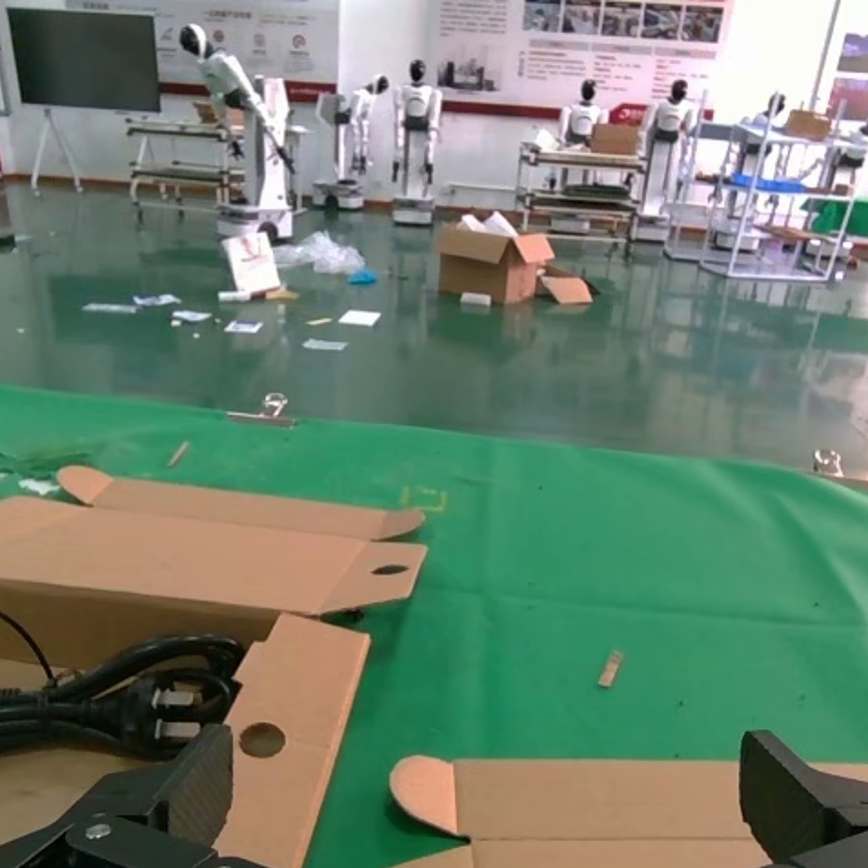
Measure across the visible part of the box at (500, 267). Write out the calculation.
Actual span: about 56.9 cm
Opposite edges: (441, 262), (537, 271)
Span in the image = sqrt((537 - 441)^2 + (271 - 262)^2) = 96 px
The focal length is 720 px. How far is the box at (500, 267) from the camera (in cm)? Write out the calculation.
Depth = focal length * actual span / span in the image = 720 * 56.9 / 96 = 426.8 cm
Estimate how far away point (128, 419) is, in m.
0.73
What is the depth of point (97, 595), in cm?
39.3
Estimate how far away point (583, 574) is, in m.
0.55
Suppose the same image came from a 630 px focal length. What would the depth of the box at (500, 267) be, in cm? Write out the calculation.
Depth = focal length * actual span / span in the image = 630 * 56.9 / 96 = 373.4 cm
